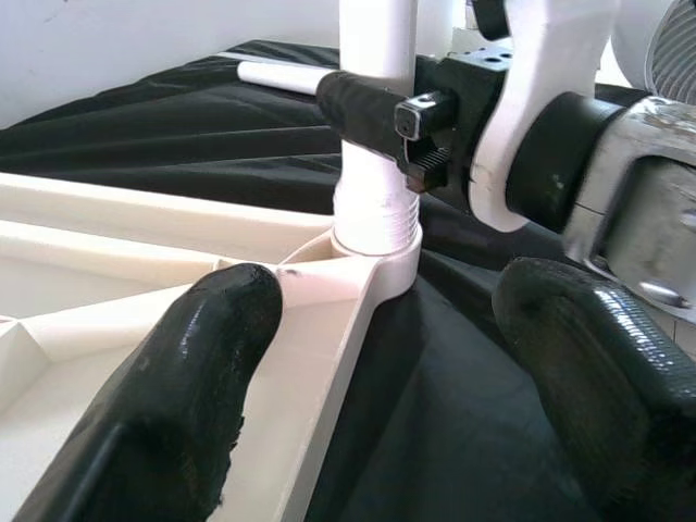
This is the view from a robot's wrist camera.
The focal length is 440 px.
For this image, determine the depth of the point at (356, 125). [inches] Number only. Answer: 7.4
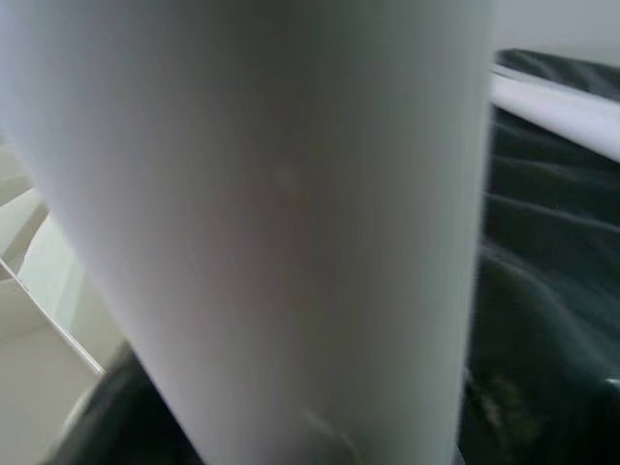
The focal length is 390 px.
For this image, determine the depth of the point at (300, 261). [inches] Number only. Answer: 2.1
